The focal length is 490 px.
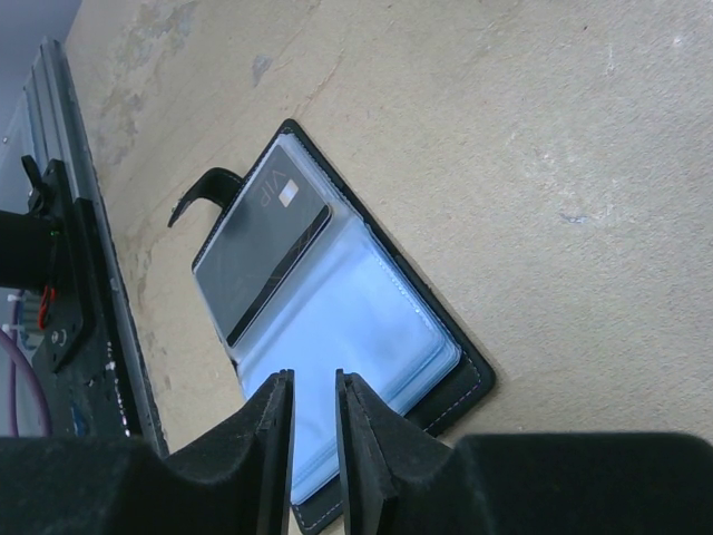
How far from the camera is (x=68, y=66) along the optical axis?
1.667 ft

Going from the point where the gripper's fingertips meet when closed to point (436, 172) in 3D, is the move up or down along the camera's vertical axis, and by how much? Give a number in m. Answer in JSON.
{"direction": "up", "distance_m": 0.064}

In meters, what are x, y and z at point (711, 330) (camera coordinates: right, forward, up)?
(0.088, 0.126, -0.016)

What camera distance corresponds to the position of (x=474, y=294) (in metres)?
0.167

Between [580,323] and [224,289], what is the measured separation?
0.163 metres

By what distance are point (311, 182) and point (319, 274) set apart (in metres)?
0.041

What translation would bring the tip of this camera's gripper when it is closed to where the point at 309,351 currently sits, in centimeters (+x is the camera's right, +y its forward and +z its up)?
(-0.7, 5.2, -0.7)

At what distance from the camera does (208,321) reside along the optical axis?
0.262 meters

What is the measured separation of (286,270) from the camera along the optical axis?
0.695 ft

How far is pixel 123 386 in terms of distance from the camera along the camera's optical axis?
0.310 meters

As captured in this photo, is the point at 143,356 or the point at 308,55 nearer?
the point at 308,55

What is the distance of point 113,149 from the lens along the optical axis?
1.240 feet

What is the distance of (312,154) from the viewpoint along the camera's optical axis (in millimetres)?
223

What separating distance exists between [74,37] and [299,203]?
440 millimetres

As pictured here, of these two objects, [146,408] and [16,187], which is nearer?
[146,408]

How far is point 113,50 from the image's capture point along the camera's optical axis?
1.338 ft

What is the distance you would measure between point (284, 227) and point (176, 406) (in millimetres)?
133

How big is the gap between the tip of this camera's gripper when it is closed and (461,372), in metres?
0.050

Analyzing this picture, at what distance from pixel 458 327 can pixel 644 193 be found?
0.067 metres

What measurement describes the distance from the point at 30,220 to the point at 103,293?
102 millimetres

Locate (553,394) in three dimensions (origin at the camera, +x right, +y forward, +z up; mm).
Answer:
(58, 146, -37)

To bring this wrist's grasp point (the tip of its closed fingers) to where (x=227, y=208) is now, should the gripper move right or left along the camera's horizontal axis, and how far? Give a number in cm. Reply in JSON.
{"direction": "left", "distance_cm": 5.6}

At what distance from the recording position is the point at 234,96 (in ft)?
0.903

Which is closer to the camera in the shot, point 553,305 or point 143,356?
point 553,305

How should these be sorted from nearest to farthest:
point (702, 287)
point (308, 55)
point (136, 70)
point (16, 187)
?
point (702, 287) < point (308, 55) < point (136, 70) < point (16, 187)

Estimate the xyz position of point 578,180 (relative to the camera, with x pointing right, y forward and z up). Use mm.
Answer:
(67, 151, 26)

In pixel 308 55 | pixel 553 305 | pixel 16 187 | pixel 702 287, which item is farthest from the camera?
pixel 16 187
